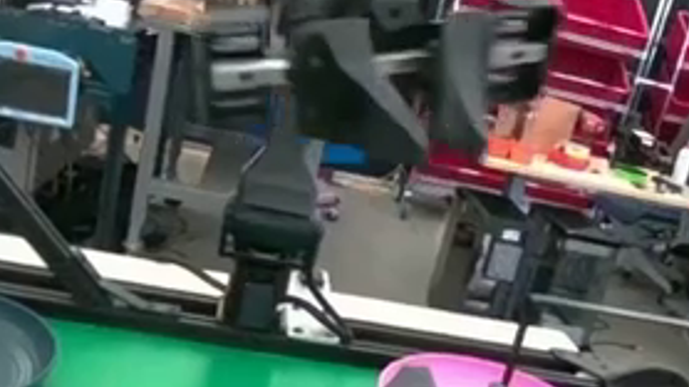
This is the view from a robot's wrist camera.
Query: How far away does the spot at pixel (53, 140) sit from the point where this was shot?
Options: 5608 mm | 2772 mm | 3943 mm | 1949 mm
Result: 2772 mm
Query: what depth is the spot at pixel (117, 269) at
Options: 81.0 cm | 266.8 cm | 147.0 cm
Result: 81.0 cm
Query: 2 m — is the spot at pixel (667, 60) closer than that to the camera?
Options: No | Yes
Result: No
